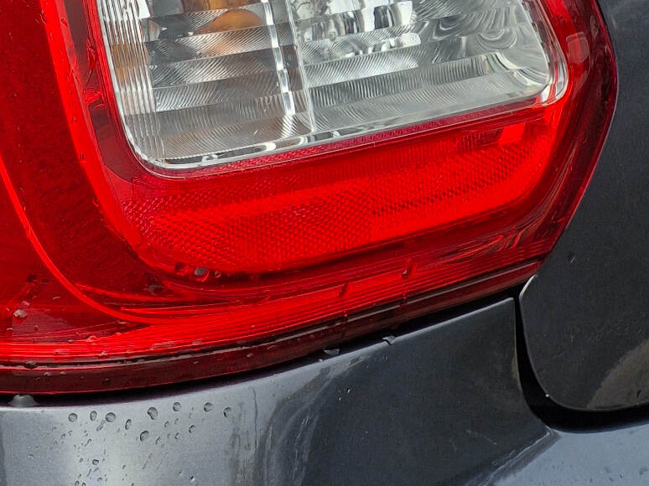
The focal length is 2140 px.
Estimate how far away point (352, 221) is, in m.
0.76
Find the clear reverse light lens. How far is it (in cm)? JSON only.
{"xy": [318, 38], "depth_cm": 74.1}
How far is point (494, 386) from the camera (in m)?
0.81
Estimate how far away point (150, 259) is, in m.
0.74
